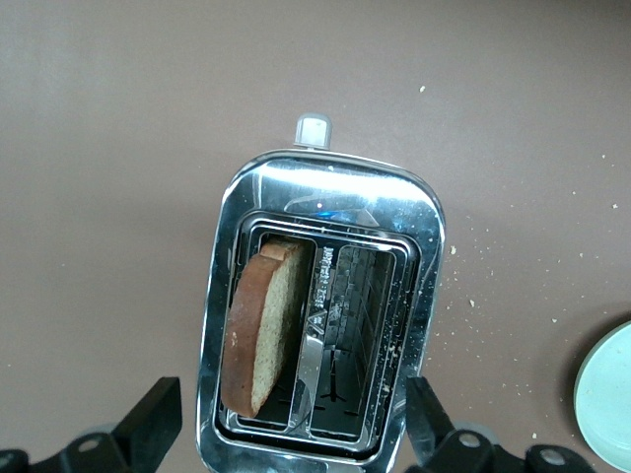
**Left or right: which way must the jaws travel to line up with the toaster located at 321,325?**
right

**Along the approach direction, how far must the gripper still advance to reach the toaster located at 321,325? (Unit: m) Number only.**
0.088

